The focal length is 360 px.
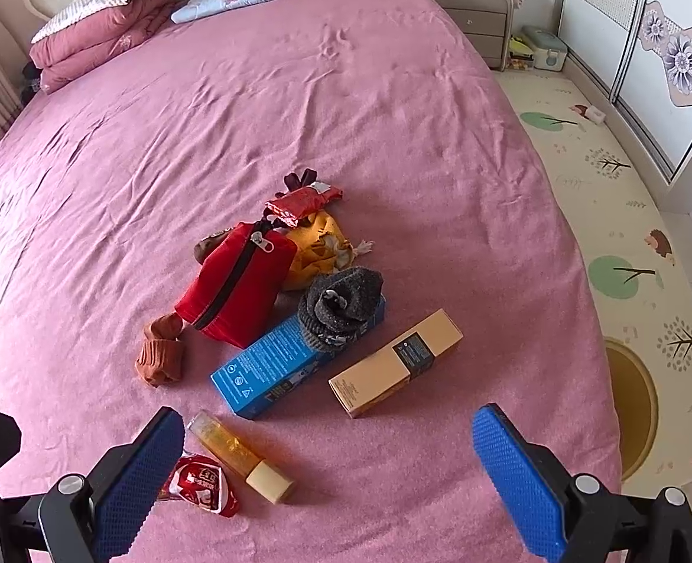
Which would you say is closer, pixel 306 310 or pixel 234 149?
pixel 306 310

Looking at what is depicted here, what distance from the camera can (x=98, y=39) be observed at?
1007 mm

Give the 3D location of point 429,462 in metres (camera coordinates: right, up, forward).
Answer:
(0.078, -0.163, 0.294)

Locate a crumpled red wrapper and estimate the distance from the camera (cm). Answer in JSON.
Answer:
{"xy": [199, 487], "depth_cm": 28.0}

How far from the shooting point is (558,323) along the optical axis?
1.155 ft

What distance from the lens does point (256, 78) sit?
68.1 cm

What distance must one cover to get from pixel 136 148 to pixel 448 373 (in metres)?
0.708

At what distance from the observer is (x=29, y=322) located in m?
0.442

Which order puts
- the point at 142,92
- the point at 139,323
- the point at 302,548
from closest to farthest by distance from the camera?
the point at 302,548 < the point at 139,323 < the point at 142,92

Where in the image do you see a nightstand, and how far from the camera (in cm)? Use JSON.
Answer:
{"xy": [478, 15], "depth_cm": 126.2}

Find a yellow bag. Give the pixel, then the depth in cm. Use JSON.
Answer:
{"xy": [315, 250], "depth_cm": 34.5}

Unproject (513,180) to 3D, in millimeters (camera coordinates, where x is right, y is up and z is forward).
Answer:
(239, 147, 464)

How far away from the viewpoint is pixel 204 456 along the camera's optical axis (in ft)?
1.001

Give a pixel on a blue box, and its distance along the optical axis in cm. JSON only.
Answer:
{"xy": [271, 361], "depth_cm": 31.7}

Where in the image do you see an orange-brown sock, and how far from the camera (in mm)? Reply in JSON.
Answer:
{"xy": [161, 350], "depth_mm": 350}

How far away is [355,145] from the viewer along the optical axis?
0.519 m

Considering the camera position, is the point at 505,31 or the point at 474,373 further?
the point at 505,31

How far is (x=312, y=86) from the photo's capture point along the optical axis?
0.619 meters

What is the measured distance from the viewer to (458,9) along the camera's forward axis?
1.246m

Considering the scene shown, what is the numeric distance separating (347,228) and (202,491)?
13.18 inches

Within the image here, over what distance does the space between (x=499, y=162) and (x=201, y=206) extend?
44.4 centimetres

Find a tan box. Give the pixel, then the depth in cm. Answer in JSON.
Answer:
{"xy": [395, 361], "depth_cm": 31.2}

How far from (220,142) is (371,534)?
61.0 centimetres
